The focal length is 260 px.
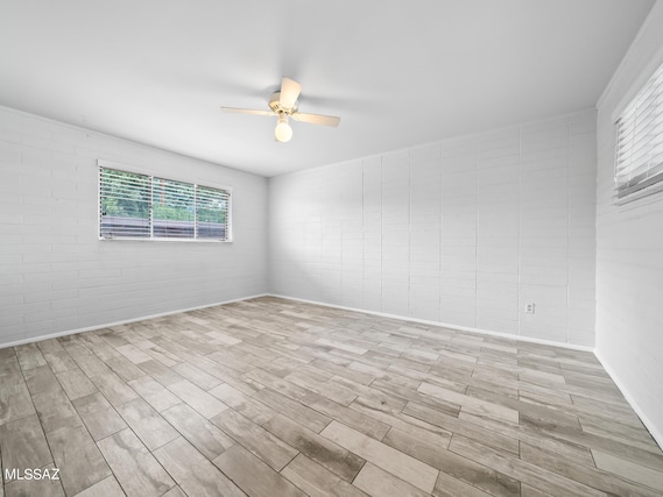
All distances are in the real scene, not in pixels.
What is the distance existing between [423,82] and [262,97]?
5.10 feet

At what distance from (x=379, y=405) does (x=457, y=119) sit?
124 inches

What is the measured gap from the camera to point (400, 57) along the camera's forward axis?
2.04 meters

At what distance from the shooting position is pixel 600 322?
2609mm

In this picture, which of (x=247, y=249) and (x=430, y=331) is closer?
(x=430, y=331)

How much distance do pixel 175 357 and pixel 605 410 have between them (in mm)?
3536

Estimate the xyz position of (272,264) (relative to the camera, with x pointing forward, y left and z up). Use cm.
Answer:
(571, 133, -37)

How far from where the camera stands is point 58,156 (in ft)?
10.3

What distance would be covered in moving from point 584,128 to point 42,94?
568 centimetres

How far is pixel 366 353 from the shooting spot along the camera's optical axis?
2710mm

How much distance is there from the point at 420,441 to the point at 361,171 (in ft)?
12.6

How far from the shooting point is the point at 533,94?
254cm

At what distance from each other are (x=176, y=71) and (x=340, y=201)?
297 centimetres

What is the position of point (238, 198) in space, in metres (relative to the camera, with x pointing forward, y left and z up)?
(5.17, 1.89, 1.01)

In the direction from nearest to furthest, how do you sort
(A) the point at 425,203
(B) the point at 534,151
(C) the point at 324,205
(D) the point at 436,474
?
1. (D) the point at 436,474
2. (B) the point at 534,151
3. (A) the point at 425,203
4. (C) the point at 324,205

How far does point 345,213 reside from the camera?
4626 mm

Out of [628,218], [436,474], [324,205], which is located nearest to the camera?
[436,474]

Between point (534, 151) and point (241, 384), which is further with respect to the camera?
point (534, 151)

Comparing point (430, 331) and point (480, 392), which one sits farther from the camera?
point (430, 331)

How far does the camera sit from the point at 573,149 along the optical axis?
2.87 metres

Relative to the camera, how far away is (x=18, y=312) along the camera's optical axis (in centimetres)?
285

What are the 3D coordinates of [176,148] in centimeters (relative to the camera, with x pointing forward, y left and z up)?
(399, 242, 156)

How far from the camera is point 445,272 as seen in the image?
11.9ft
